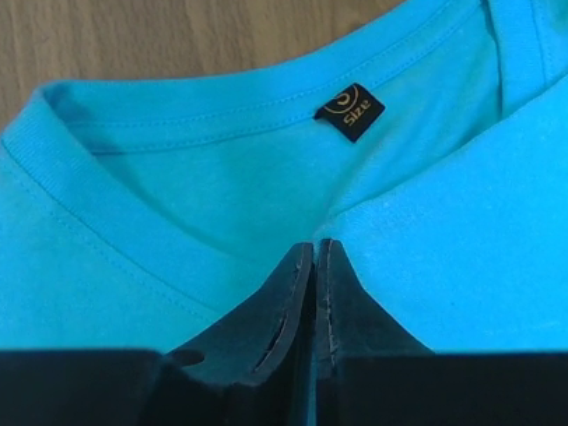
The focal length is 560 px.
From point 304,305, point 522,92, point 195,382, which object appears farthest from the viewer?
point 522,92

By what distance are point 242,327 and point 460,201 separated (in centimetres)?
10.5

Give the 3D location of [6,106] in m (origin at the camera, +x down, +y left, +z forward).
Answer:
(-0.034, 0.087, 0.180)

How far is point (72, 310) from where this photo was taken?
0.159m

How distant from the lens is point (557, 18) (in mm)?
188

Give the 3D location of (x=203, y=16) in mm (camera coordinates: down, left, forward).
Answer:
(-69, 28, 192)

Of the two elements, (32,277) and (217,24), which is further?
(217,24)

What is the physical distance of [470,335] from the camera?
164mm

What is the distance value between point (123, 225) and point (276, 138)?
53 mm

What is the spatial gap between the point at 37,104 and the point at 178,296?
0.224ft

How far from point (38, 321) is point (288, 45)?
116 millimetres

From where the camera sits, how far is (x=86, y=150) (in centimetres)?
16.6

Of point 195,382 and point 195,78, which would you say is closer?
point 195,382

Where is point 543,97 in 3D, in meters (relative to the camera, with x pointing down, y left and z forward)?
(-0.039, -0.088, 0.178)

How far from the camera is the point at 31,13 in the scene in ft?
0.616

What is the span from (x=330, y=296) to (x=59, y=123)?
10.3cm

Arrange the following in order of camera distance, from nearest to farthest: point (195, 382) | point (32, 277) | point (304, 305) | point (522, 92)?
point (195, 382)
point (304, 305)
point (32, 277)
point (522, 92)

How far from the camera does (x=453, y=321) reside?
0.164 meters

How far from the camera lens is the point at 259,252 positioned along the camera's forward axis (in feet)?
0.556

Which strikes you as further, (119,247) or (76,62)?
(76,62)

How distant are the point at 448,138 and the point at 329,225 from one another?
0.051 meters

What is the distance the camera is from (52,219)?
0.527 ft

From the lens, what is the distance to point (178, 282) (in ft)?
0.536
